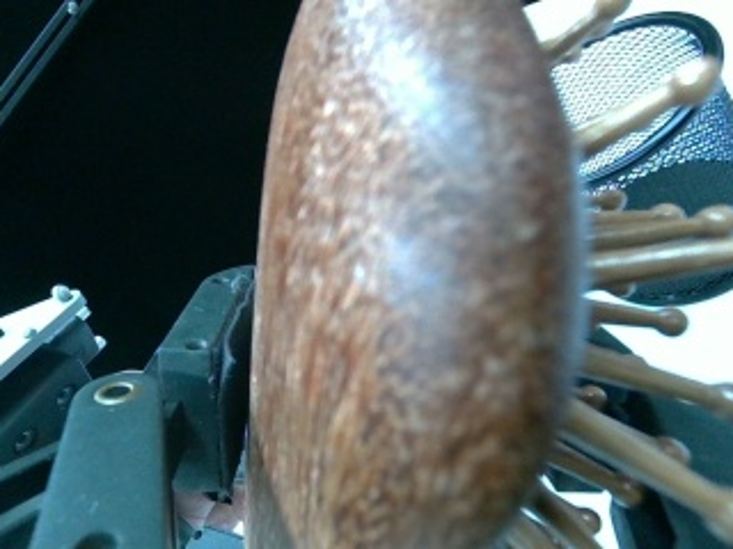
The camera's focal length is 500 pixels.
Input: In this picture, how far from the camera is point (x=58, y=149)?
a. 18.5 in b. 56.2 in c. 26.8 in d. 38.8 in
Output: d
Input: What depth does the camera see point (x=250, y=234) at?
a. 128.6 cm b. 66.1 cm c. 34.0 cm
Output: a
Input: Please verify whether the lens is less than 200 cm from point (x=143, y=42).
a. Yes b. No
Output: a
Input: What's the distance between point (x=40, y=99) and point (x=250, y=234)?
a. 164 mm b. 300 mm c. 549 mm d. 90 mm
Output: c
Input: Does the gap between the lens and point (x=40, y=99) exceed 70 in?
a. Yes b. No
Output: b
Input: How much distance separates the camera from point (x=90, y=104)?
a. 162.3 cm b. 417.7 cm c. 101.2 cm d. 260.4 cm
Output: c
